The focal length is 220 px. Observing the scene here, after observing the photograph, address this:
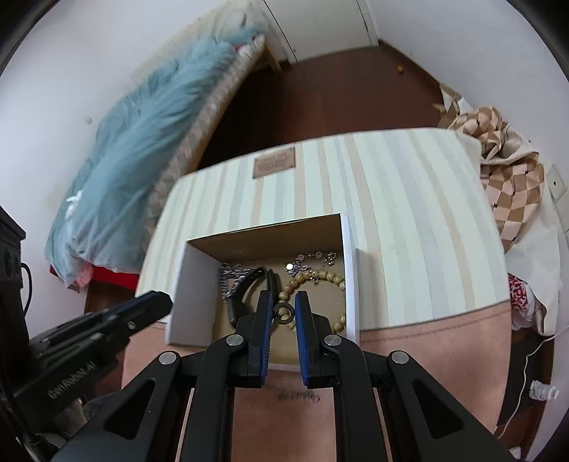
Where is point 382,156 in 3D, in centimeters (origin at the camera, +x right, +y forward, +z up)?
(13.5, 26.1, 11.5)

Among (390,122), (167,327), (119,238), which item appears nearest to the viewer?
(167,327)

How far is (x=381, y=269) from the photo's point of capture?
206 mm

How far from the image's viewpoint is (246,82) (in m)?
1.798

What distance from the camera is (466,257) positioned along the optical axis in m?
0.169

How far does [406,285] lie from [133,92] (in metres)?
2.343

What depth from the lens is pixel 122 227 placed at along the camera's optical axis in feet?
1.245

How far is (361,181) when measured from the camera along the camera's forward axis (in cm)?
25.9

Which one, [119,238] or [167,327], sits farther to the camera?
[119,238]

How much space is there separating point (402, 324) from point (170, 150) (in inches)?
25.16

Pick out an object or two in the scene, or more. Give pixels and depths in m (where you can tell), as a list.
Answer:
- small dark ring (283, 310)
- brown plaque (274, 162): 0.337 m

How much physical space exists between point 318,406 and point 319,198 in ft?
0.788

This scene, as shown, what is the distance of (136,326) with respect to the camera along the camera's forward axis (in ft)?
0.363

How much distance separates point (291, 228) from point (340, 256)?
0.067 m

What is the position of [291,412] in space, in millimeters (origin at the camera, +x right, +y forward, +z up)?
(8, 175, -176)

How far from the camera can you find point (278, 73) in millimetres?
1628

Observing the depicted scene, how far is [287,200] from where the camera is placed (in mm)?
292

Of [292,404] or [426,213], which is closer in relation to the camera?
[292,404]
